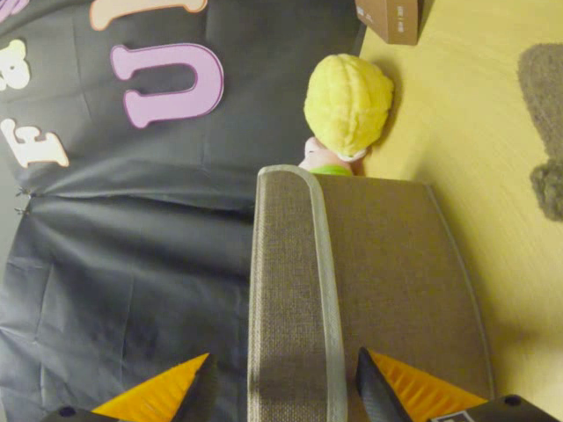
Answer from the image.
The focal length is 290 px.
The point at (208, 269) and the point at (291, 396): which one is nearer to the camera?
The point at (291, 396)
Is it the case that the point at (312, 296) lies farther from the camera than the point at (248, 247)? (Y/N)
N
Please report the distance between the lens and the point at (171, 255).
0.889 m
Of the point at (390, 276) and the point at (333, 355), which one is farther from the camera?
The point at (390, 276)
